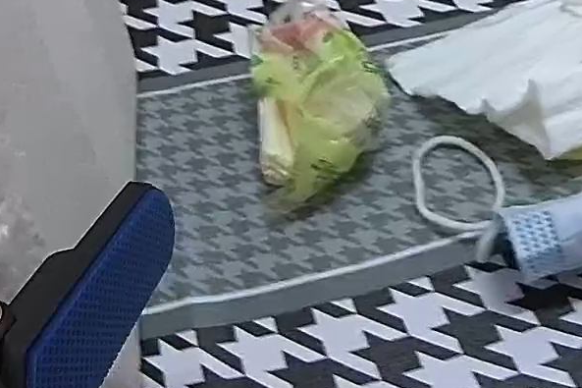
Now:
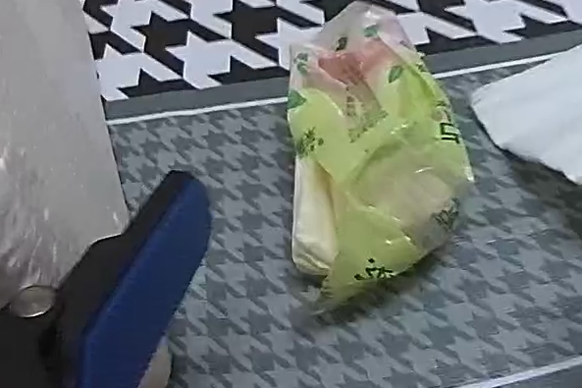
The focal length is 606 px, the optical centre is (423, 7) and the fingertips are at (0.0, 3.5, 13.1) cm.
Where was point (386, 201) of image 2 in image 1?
[330, 113]
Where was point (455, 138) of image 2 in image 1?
[375, 71]
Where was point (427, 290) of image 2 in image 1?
[364, 190]
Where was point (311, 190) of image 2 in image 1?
[272, 119]
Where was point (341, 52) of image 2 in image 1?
[287, 25]
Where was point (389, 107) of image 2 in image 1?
[325, 57]
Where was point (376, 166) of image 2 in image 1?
[320, 88]
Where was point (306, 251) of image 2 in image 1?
[272, 162]
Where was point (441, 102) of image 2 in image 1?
[361, 50]
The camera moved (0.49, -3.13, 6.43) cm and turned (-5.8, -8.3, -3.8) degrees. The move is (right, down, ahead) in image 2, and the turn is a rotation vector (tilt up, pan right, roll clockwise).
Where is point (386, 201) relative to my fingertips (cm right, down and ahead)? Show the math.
Match in image 1: (330, 113)
Lens distortion: small
Without the rotation = (330, 113) rotated by (5.8, 8.3, 3.8) degrees = (414, 46)
Disparity in y = 46 − 201 = -155 px
Pixels from centre = 46 − 7 = 39 px
Depth = (focal length × move down − pixels from centre × move ahead) / disparity = (606 × (-3.13) − 39 × 6.43) / (-155) = (-1896.78 − 250.77) / (-155) = -2147.55 / (-155) = 13.9 cm
Right of the camera ≈ -0.9 cm
Down from the camera ≈ 4.6 cm
From the fingertips = (right, down, depth) − fingertips = (-0.9, 4.6, 13.9) − (0.0, 3.5, 13.1) = (-0.9, 1.1, 0.8) cm
Between the fingers? maybe
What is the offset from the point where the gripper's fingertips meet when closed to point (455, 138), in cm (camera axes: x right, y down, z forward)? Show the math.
Match in image 1: (375, 71)
Lens distortion: small
Without the rotation = (375, 71) rotated by (5.8, 8.3, 3.8) degrees = (461, 9)
Disparity in y = 9 − 138 = -129 px
Pixels from centre = 9 − 7 = 2 px
Depth = (focal length × move down − pixels from centre × move ahead) / disparity = (606 × (-3.13) − 2 × 6.43) / (-129) = (-1896.78 − 12.86) / (-129) = -1909.64 / (-129) = 14.8 cm
Right of the camera = (x − centre x) × depth / focal length = (455 − 423) × 14.8 / 606 = 0.8 cm
Down from the camera = (y − centre y) × depth / focal length = (138 − 7) × 14.8 / 606 = 3.2 cm
From the fingertips = (right, down, depth) − fingertips = (0.8, 3.2, 14.8) − (0.0, 3.5, 13.1) = (0.8, -0.3, 1.7) cm
Between the fingers? no
